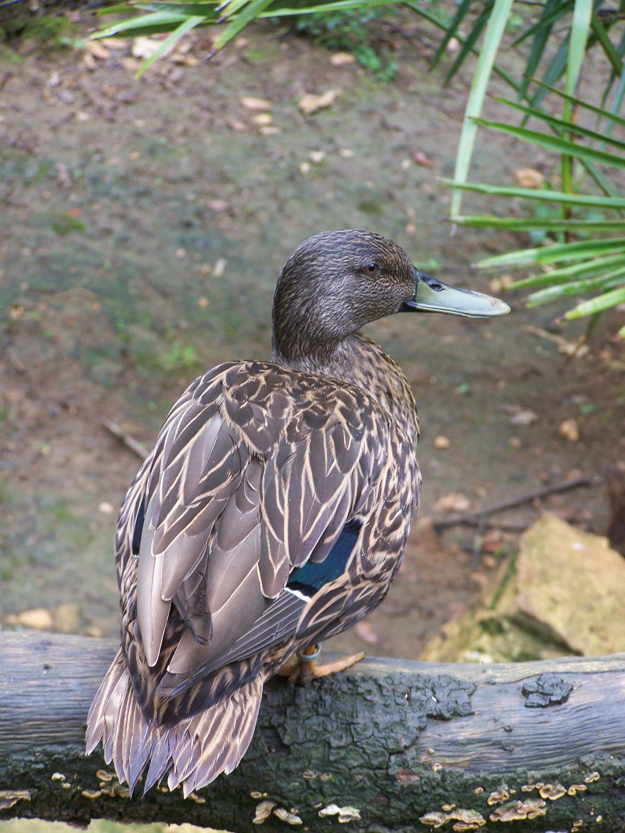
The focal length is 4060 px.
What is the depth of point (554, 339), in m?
3.167
